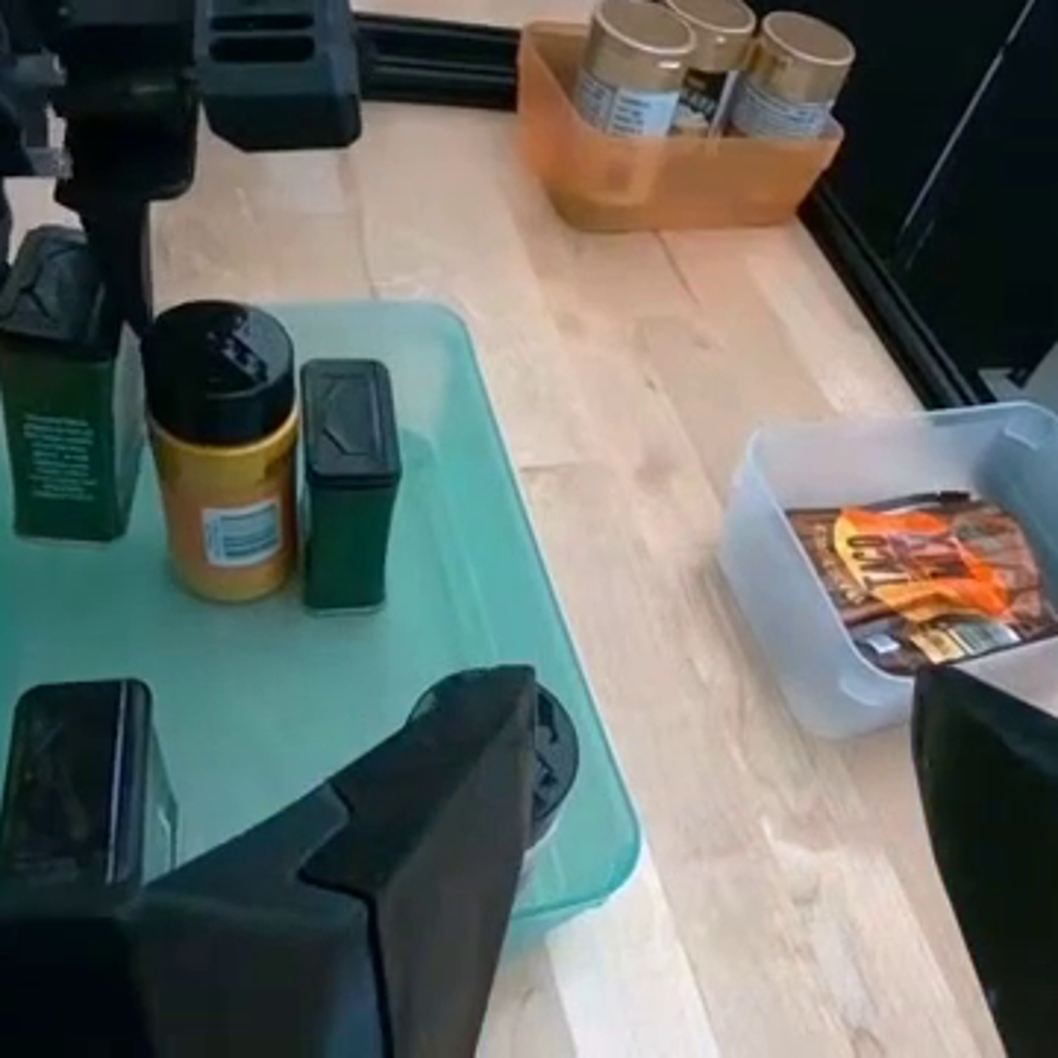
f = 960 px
The estimated width of the black lid at (221, 351) is 4.1 cm.
Measured in 3D, the distance from the tray at (286, 686) to the black lid at (221, 351) is 12.6 cm.
